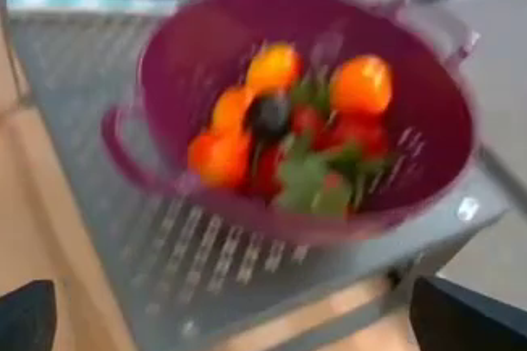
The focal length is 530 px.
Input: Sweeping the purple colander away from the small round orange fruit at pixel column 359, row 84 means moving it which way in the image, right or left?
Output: Left
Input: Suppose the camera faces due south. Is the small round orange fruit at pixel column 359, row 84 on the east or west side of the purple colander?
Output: West
